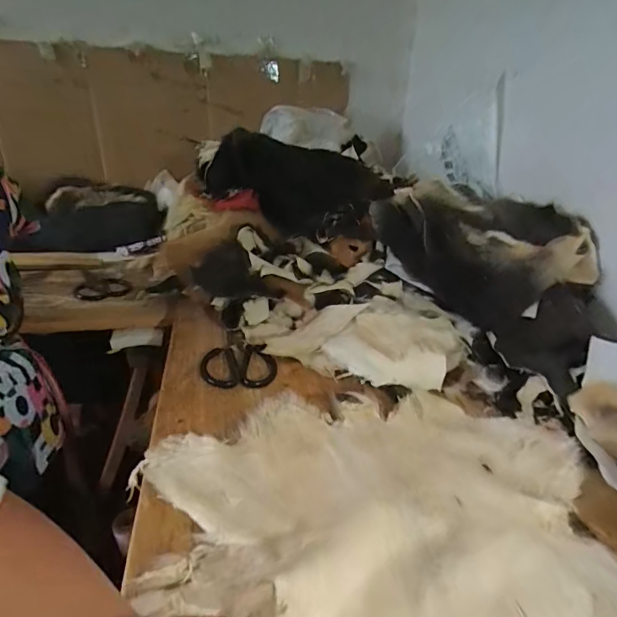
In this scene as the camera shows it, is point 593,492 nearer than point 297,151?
Yes

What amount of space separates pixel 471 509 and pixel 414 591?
0.114 metres

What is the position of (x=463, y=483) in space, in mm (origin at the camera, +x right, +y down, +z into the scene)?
(169, 192, 467)

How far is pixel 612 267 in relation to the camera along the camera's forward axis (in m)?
1.072

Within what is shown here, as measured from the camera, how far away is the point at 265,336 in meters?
0.701

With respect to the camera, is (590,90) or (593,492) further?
(590,90)

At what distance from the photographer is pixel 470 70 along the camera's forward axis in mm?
1271

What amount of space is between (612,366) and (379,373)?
0.330m

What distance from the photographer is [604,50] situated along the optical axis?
0.782 metres

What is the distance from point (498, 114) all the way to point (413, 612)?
3.055ft

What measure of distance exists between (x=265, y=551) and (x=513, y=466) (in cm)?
30.1

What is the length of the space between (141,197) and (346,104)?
2.388 ft

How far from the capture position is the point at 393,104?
4.709 ft

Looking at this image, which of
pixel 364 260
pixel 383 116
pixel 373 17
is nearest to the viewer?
pixel 364 260

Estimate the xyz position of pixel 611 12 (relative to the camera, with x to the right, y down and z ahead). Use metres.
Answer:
(0.522, -0.511, 0.736)

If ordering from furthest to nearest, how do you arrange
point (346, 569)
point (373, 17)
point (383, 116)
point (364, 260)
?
point (383, 116) > point (373, 17) > point (364, 260) > point (346, 569)

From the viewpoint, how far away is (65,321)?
31.43 inches

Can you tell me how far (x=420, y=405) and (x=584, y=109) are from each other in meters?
0.730

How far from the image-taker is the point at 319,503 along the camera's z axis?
42.0cm

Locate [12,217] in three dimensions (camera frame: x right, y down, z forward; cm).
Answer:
(-52.6, -16.1, 76.0)

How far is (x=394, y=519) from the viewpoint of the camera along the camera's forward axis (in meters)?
0.413

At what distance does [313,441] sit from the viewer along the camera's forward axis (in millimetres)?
500

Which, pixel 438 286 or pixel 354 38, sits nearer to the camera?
pixel 438 286
